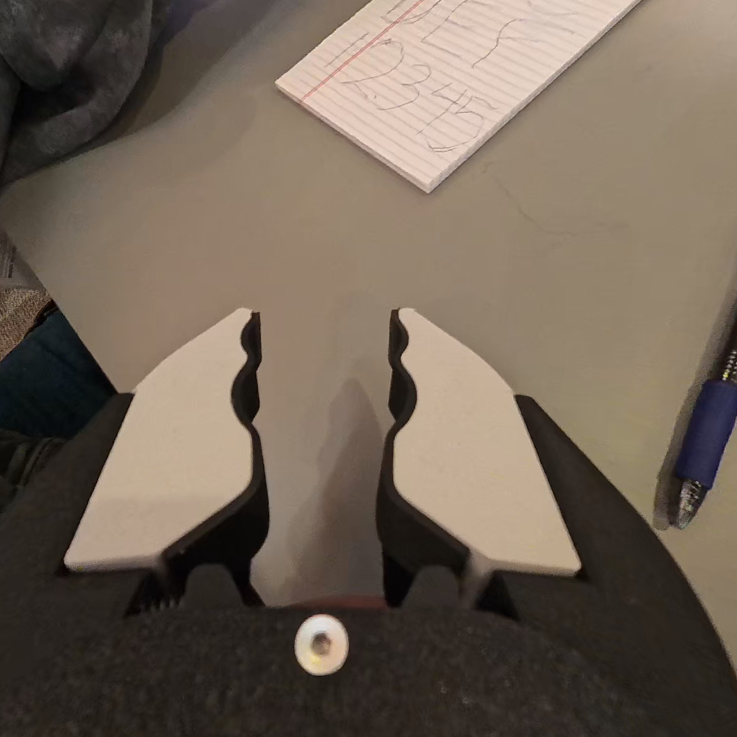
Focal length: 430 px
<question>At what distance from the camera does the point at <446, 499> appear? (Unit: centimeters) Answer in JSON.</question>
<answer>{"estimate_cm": 7.3}</answer>
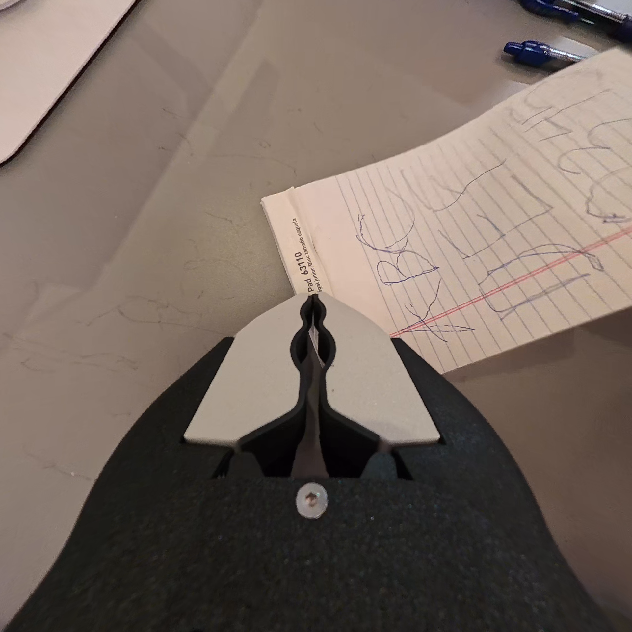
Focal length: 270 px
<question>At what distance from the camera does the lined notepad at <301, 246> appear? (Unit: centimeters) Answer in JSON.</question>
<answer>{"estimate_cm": 15.3}</answer>
